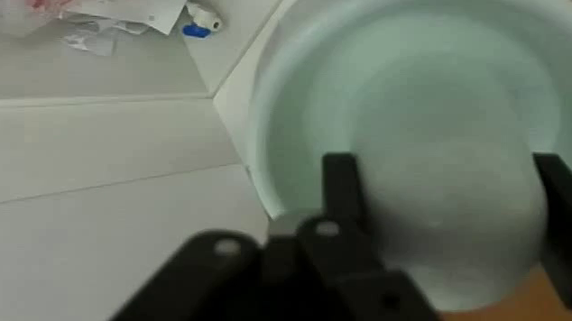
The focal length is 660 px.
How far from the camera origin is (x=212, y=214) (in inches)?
15.70

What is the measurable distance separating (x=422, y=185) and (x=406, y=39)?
0.135ft

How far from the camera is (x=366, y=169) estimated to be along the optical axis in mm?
152

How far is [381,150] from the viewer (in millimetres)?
153

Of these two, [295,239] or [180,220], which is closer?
[295,239]

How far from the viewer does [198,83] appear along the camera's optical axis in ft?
3.210

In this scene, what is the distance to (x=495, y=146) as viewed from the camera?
0.148 metres

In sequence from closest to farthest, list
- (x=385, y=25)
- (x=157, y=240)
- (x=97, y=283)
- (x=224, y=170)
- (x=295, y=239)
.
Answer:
(x=295, y=239) → (x=385, y=25) → (x=97, y=283) → (x=157, y=240) → (x=224, y=170)

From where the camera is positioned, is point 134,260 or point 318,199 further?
point 134,260

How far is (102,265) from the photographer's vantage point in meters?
0.349

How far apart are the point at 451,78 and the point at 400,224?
0.139ft

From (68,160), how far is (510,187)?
72.7 cm

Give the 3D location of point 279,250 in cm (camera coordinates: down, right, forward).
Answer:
(1.7, -0.1, 12.8)

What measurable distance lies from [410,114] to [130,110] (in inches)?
30.33

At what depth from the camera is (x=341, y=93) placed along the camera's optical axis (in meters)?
0.172

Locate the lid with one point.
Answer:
[443,67]

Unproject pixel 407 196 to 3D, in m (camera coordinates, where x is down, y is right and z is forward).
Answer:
(0.008, 0.027, 0.144)

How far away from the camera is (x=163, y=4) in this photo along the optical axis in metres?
0.915
